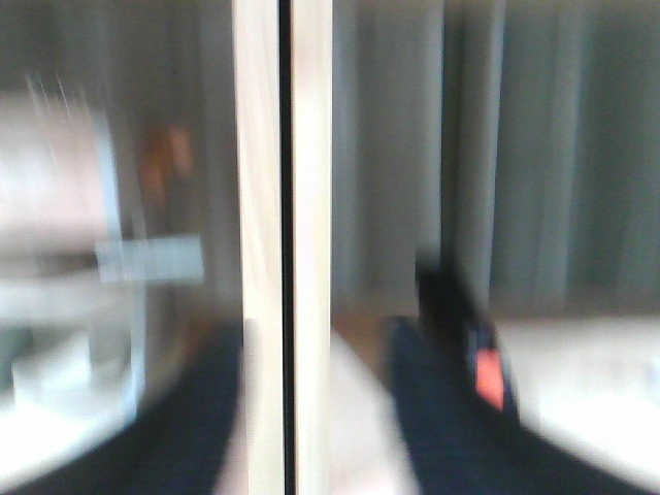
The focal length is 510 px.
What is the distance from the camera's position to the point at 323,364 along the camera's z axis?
174 millimetres

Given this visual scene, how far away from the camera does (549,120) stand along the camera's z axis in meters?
0.673

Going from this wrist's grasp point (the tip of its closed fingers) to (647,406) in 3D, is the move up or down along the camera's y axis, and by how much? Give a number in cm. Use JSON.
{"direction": "down", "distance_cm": 9.3}

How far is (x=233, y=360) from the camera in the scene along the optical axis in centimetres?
9.6

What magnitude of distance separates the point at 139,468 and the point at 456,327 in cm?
30.1

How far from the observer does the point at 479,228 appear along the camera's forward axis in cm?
68.1

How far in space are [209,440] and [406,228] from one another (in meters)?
0.623

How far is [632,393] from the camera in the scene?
1.171 ft

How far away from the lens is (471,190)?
2.202 feet

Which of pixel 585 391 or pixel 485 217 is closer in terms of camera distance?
pixel 585 391

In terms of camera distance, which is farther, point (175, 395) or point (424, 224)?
point (424, 224)

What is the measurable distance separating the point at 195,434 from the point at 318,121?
145 millimetres

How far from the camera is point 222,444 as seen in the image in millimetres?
69

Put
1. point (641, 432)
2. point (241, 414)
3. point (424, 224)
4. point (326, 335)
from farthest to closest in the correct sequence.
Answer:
point (424, 224) → point (641, 432) → point (326, 335) → point (241, 414)

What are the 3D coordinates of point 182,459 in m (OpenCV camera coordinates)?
(-0.017, 0.030, 0.065)

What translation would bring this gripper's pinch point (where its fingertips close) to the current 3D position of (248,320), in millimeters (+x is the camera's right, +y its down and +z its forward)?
(-29, 10, 88)

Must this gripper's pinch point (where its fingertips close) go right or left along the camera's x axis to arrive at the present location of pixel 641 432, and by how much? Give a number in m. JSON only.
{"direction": "right", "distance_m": 0.199}

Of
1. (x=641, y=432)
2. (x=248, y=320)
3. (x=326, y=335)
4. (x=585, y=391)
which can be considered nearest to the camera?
(x=326, y=335)

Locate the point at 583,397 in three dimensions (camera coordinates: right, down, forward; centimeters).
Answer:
(18.1, 12.0, 35.2)

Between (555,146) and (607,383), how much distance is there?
1.292ft

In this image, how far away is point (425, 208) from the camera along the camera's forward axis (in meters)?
0.675

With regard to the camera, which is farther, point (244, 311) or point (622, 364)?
point (622, 364)

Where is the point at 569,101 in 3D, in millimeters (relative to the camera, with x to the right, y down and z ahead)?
(326, -158, 668)

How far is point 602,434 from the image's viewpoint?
31.4 cm

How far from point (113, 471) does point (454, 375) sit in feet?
0.181

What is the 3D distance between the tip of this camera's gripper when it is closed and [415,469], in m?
0.057

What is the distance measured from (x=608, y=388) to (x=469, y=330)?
0.122m
